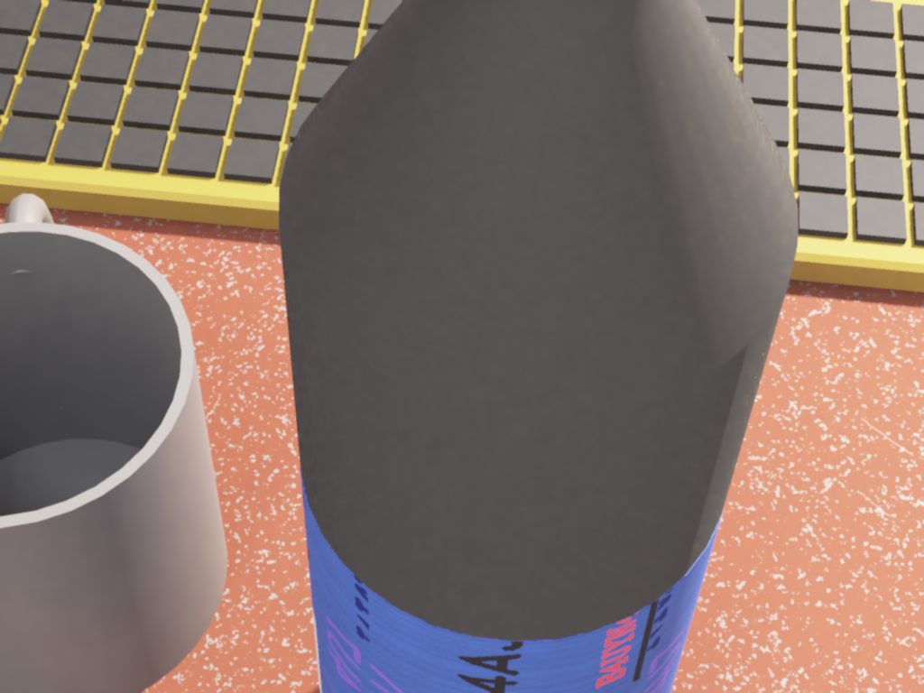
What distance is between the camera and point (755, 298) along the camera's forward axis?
0.283 metres

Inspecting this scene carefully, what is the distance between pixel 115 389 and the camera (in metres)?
0.513

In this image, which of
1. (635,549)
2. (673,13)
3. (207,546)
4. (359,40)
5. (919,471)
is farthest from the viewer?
(359,40)

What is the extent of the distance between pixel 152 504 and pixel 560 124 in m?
0.214

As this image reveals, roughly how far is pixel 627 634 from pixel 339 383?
9.1cm

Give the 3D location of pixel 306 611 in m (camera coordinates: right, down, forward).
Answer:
(-0.045, 0.076, 0.511)

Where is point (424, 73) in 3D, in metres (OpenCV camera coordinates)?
(-0.005, -0.040, 0.260)

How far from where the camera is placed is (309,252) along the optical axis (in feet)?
0.935

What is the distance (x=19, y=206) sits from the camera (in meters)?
0.481

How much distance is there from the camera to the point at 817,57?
24.56 inches

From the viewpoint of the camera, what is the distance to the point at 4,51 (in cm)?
61.5

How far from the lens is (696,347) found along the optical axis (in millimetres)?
276

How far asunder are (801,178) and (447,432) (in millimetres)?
337

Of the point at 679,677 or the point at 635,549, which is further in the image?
the point at 679,677

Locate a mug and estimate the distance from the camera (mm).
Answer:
(72, 427), 533 mm

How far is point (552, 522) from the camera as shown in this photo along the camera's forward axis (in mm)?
301

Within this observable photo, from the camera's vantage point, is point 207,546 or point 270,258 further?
point 270,258
